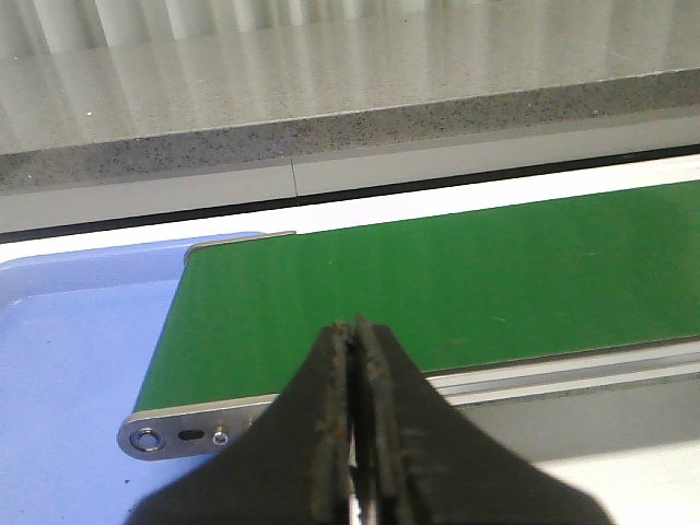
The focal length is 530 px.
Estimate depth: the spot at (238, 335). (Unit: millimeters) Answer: The depth is 288 millimeters.
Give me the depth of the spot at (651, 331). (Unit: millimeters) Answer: That's 258 millimeters.
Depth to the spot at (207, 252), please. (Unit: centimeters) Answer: Roughly 36.4 centimeters from the viewpoint.
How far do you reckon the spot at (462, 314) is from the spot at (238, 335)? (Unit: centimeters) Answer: Straight line: 11.9 centimeters.
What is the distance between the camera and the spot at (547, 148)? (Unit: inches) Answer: The depth is 22.1 inches.
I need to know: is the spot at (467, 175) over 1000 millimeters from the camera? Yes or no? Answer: no
